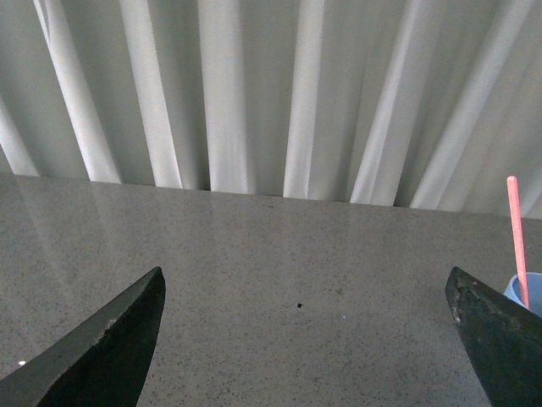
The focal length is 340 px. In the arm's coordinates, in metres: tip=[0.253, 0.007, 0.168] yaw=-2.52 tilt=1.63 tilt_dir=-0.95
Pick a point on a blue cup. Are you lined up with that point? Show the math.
Blue cup: at (533, 277)
Where the gripper would land if lowered straight down: below the picture
Error right in the picture ≈ 0.284 m
Error up in the picture ≈ 0.207 m
Picture right, in the arm's axes = (cos(yaw), sin(yaw)) = (cos(-2.52), sin(-2.52)) = (-0.813, -0.582)
Picture up, in the arm's axes = (-sin(yaw), cos(yaw)) = (0.582, -0.813)
Move = error right × picture right + error up × picture up = 0.284 × (-0.813, -0.582) + 0.207 × (0.582, -0.813) = (-0.110, -0.334) m
Goal = tip + move = (0.253, 0.007) + (-0.110, -0.334) = (0.143, -0.327) m
Distance to move = √((-0.110)² + (-0.334)²) = 0.352 m
Lined up (within 0.02 m)? 0.352 ≥ 0.02, so no
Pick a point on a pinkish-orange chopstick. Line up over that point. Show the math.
Pinkish-orange chopstick: at (511, 181)
Where the gripper would land if lowered straight down: below the picture
Error right in the picture ≈ 0.198 m
Error up in the picture ≈ 0.183 m
Picture right, in the arm's axes = (cos(yaw), sin(yaw)) = (cos(-2.52), sin(-2.52)) = (-0.813, -0.582)
Picture up, in the arm's axes = (-sin(yaw), cos(yaw)) = (0.582, -0.813)
Move = error right × picture right + error up × picture up = 0.198 × (-0.813, -0.582) + 0.183 × (0.582, -0.813) = (-0.054, -0.264) m
Goal = tip + move = (0.253, 0.007) + (-0.054, -0.264) = (0.199, -0.257) m
Distance to move = √((-0.054)² + (-0.264)²) = 0.269 m
Lined up before the move (within 0.02 m)? 0.269 ≥ 0.02, so no
